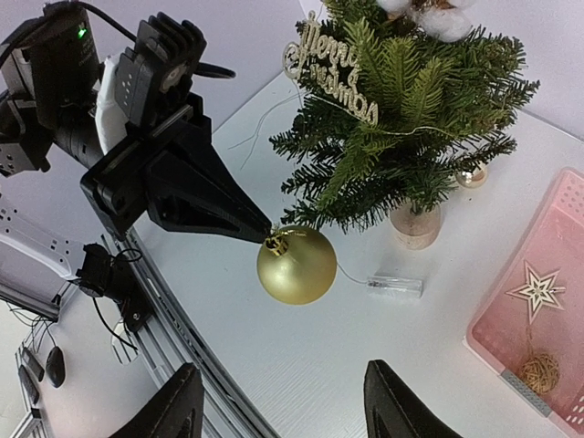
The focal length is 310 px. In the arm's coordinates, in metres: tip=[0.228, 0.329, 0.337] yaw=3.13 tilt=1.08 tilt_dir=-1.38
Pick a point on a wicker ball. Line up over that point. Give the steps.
Wicker ball: at (540, 371)
Going straight down, the gripper lands at: (378, 390)
Gap right in the picture ~ 0.204 m
Gap up in the picture ~ -0.024 m (measured in the arm's xy plane; from this camera angle, the point appears above the landing spot)
Picture right, in the arm's axes = (cos(yaw), sin(yaw)) = (cos(3.13), sin(3.13)) = (-1.000, 0.012)
Picture up, in the arm's axes = (-sin(yaw), cos(yaw)) = (-0.012, -1.000)
Move = gap right * picture right + gap up * picture up = 0.204 * (-1.000, 0.012) + (-0.024) * (-0.012, -1.000) = (-0.204, 0.026) m
Target = tip + move = (0.228, 0.329) + (-0.204, 0.026) = (0.024, 0.355) m
Distance to move = sqrt((-0.204)**2 + 0.026**2) = 0.206 m
Lined up before moving (within 0.02 m)? 0.206 >= 0.02, so no
